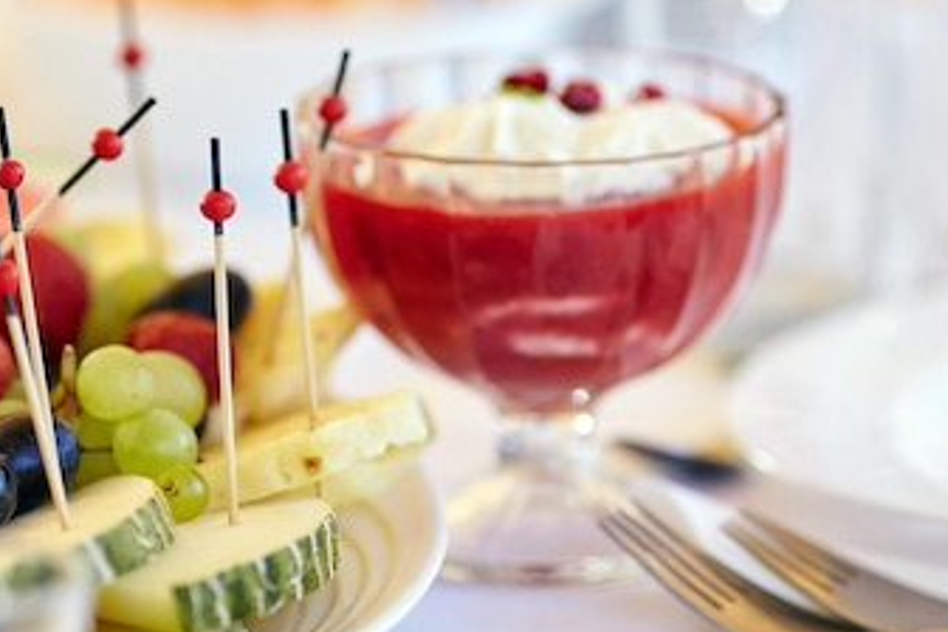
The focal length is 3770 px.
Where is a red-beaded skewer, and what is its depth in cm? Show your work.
Pixel: (29, 323)
Opposite edges: (1, 108), (63, 526)
Apparent span = sqrt((63 - 1)^2 + (526 - 108)^2) = 423 px
True span: about 8.5 cm
Depth = focal length * true span / apparent span = 3770 * 8.5 / 423 = 75.8 cm
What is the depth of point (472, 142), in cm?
85.3
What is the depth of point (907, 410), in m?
0.927
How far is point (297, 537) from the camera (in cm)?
75.8
